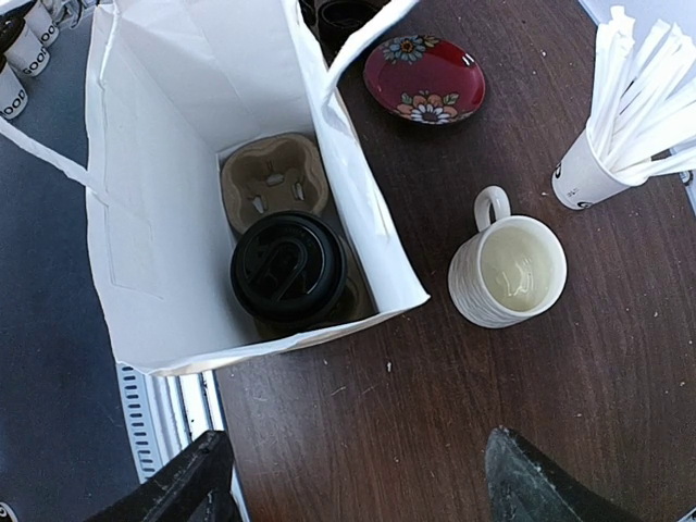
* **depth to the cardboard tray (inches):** 16
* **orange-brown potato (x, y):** Not in this picture
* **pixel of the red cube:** Not in this picture
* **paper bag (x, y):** 163,163
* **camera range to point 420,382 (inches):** 14
